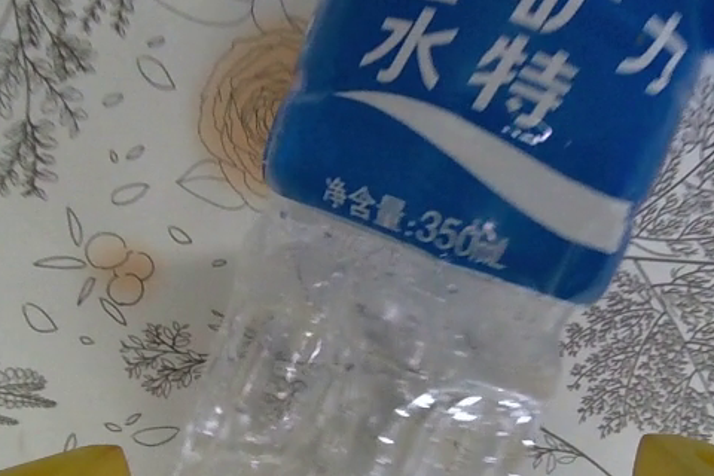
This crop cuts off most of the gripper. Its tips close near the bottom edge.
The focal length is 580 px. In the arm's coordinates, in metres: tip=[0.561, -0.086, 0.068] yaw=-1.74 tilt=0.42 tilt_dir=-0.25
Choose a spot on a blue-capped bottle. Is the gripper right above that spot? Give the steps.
Blue-capped bottle: at (499, 69)
Spot straight below the gripper: (369, 400)
Offset right in the image ~ 0.014 m
Offset up in the image ~ 0.058 m
Image right, in the arm's axes = (cos(yaw), sin(yaw)) = (cos(-1.74), sin(-1.74)) = (-0.168, -0.986)
Image up, in the arm's axes = (-sin(yaw), cos(yaw)) = (0.986, -0.168)
Move = offset right * image right + offset up * image up = 0.014 * (-0.168, -0.986) + 0.058 * (0.986, -0.168) = (0.055, -0.024) m
Goal = tip + move = (0.561, -0.086) + (0.055, -0.024) = (0.616, -0.110) m
Length of the move = sqrt(0.055**2 + (-0.024)**2) = 0.060 m
Lined up (within 0.02 m)? 0.060 >= 0.02, so no
